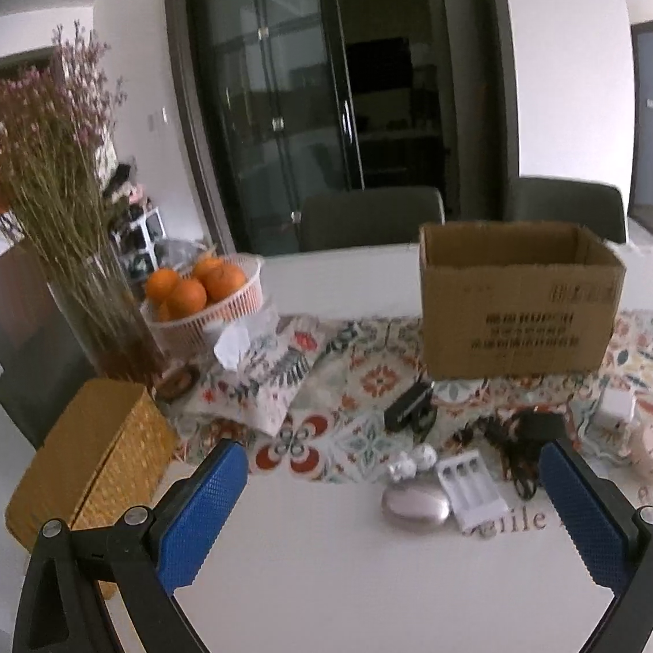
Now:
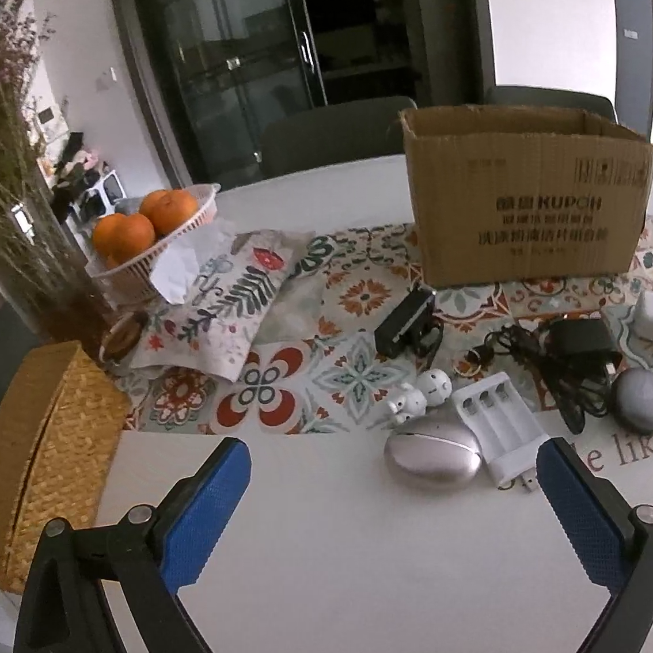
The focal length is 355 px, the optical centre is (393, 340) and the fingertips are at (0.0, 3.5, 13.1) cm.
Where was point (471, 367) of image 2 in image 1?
[454, 444]
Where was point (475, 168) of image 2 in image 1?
[469, 293]
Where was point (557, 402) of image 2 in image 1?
[515, 476]
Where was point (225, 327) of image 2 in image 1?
[269, 394]
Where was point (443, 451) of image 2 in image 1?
[423, 502]
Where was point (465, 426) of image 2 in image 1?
[442, 488]
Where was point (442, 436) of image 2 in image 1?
[424, 492]
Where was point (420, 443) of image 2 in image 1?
[408, 495]
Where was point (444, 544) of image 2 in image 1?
[417, 568]
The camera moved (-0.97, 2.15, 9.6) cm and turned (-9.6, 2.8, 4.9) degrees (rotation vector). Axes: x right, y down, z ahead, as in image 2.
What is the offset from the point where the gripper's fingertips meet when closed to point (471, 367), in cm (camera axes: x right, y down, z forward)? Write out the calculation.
In image 1: (454, 444)
Lens distortion: too large to triangulate
Estimated depth ≈ 28.2 cm
Right of the camera = (x − centre x) × depth / focal length = (471 − 393) × 28.2 / 355 = 6.2 cm
Down from the camera = (y − centre y) × depth / focal length = (367 − 340) × 28.2 / 355 = 2.1 cm
Offset = (right, down, depth) − fingertips = (6.2, 2.1, 28.2) − (0.0, 3.5, 13.1) = (6.2, -1.4, 15.1) cm
Would closing now pinch that exact spot? no
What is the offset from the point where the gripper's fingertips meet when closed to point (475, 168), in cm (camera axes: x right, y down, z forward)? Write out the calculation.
In image 1: (469, 293)
Lens distortion: too large to triangulate
Estimated depth ≈ 24.9 cm
Right of the camera ≈ 6.4 cm
Down from the camera ≈ -13.5 cm
Offset = (right, down, depth) − fingertips = (6.4, -13.5, 24.9) − (0.0, 3.5, 13.1) = (6.4, -17.0, 11.8) cm
Would closing now pinch that exact spot? no
